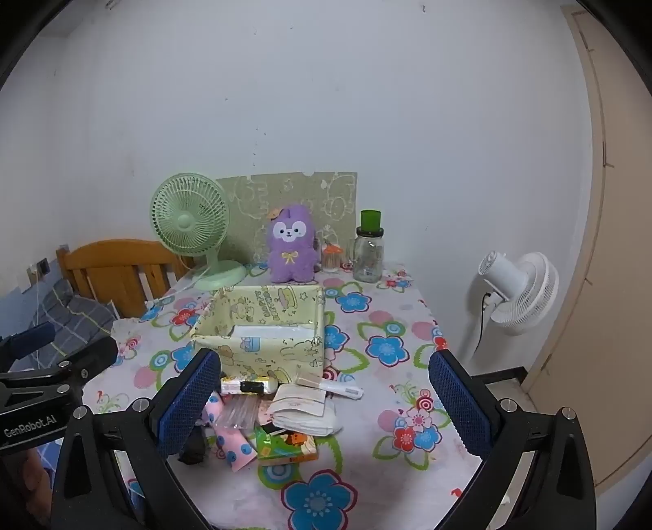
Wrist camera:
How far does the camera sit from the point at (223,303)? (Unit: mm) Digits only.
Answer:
448
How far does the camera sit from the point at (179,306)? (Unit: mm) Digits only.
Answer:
572
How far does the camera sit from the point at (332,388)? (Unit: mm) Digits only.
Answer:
328
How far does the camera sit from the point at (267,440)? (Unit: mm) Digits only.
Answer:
255
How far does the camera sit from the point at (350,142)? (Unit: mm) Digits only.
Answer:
636
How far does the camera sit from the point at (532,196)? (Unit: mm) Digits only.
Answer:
652
